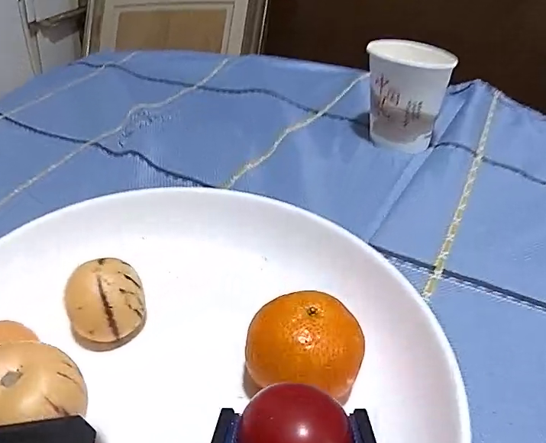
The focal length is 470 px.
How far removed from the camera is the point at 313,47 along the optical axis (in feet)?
4.026

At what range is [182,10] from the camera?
1273 millimetres

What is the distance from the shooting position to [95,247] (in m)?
0.249

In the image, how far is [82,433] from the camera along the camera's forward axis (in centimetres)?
12.1

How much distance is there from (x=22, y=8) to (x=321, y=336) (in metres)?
1.536

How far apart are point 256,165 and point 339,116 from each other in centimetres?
12.4

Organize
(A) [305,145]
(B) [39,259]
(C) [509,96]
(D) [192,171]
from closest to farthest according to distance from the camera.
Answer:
(B) [39,259], (D) [192,171], (A) [305,145], (C) [509,96]

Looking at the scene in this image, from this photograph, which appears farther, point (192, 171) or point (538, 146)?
point (538, 146)

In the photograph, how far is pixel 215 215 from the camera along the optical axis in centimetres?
25.6

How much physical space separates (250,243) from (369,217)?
100 millimetres

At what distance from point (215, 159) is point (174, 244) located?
0.429 feet

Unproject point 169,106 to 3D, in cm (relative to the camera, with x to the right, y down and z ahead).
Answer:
(-10.3, -11.9, 46.0)

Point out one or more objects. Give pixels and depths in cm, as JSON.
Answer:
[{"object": "red tomato", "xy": [295, 439], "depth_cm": 9.6}]

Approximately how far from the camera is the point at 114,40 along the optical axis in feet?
4.562

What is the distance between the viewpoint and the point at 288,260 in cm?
23.9

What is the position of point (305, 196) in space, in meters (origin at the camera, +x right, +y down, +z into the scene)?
(0.023, -0.018, 0.330)

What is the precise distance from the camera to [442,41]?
1.082 m

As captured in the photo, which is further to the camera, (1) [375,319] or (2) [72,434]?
(1) [375,319]
